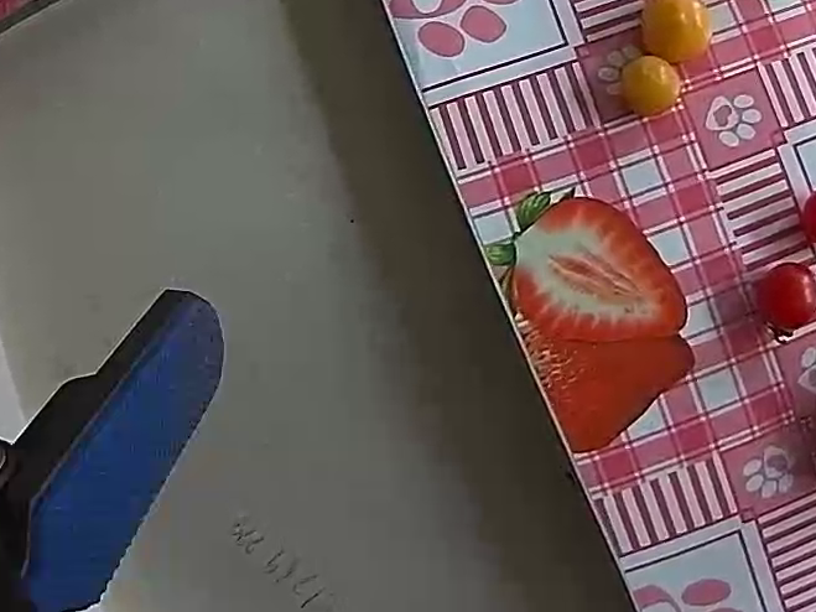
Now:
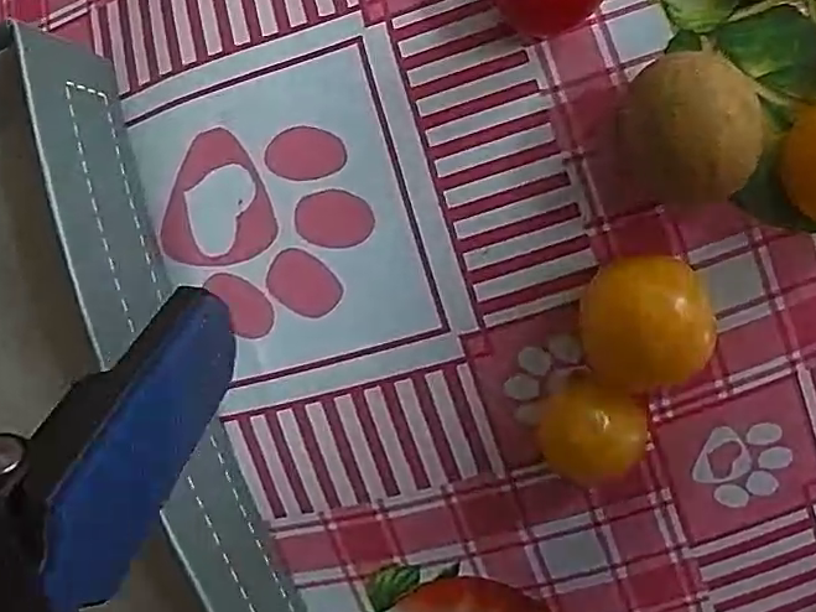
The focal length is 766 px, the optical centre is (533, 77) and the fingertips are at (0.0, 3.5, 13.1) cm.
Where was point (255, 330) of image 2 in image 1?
[452, 52]
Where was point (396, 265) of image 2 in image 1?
[537, 12]
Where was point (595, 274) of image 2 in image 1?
[646, 5]
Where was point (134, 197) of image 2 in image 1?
out of view
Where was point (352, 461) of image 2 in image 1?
[510, 125]
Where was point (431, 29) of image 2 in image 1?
out of view
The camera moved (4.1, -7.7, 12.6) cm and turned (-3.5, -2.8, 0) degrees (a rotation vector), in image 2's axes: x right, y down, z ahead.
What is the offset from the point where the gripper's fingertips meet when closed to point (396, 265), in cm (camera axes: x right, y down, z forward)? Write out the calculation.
Match in image 1: (537, 12)
Lens distortion: small
Corrected for the turn = (537, 12) rotated by (3.5, 2.8, 0) degrees = (575, -36)
Shift in y = -36 - 265 = -301 px
Pixels from centre = -36 - 77 = -113 px
Depth = (focal length * move down - pixels from centre * move ahead) / shift = (766 * (-7.7) - (-113) * 12.6) / (-301) = (-5898.2 - (-1423.8)) / (-301) = -4474.4 / (-301) = 14.9 cm
Right of the camera ≈ -2.8 cm
Down from the camera ≈ 3.8 cm
From the fingertips = (right, down, depth) - fingertips = (-2.8, 3.8, 14.9) - (0.0, 3.5, 13.1) = (-2.8, 0.3, 1.8) cm
Would the fingertips close on that exact spot? no
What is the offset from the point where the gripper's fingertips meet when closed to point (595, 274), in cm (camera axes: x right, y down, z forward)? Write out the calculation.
Match in image 1: (646, 5)
Lens distortion: small
Corrected for the turn = (646, 5) rotated by (3.5, 2.8, 0) degrees = (686, -43)
Shift in y = -43 - 274 = -317 px
Pixels from centre = -43 - 77 = -120 px
Depth = (focal length * move down - pixels from centre * move ahead) / shift = (766 * (-7.7) - (-120) * 12.6) / (-317) = (-5898.2 - (-1512)) / (-317) = -4386.2 / (-317) = 13.8 cm
Right of the camera = (x - centre x) * depth / focal length = (595 - 533) * 13.8 / 766 = 1.1 cm
Down from the camera = (y - centre y) * depth / focal length = (274 - 77) * 13.8 / 766 = 3.5 cm
From the fingertips = (right, down, depth) - fingertips = (1.1, 3.5, 13.8) - (0.0, 3.5, 13.1) = (1.1, 0.0, 0.7) cm
Would the fingertips close on that exact spot? maybe
